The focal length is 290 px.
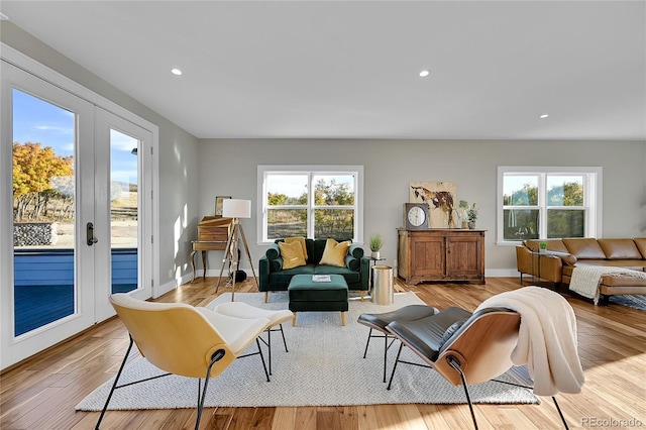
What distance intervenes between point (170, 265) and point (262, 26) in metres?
3.77

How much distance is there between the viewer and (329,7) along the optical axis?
2.03m

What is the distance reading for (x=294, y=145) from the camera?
5625mm

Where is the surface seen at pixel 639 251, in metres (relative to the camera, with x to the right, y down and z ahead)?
(5.50, 0.64, 5.07)

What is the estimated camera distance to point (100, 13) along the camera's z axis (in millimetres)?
2123

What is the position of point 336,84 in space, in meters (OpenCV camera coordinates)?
(0.15, -1.45, 3.22)

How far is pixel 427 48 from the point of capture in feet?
8.30

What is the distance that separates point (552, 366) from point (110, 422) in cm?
236

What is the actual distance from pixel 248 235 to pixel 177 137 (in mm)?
2102

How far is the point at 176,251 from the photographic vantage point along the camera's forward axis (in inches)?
188

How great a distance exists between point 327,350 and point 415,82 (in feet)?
9.42

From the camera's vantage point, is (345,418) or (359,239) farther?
(359,239)

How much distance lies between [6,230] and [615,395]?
14.8ft

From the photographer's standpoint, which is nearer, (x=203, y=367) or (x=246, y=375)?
(x=203, y=367)

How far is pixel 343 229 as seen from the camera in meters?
5.72

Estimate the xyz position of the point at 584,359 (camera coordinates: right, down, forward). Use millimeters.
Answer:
(2174, 1202, 2420)

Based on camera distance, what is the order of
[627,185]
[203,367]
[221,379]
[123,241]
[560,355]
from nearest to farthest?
1. [560,355]
2. [203,367]
3. [221,379]
4. [123,241]
5. [627,185]

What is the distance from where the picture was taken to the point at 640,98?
3582mm

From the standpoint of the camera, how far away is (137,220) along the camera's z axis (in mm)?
3846

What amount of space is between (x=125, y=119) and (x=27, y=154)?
132 centimetres

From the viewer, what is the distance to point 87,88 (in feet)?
9.71

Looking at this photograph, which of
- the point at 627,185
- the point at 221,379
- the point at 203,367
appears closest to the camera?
the point at 203,367

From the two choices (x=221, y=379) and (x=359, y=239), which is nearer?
(x=221, y=379)
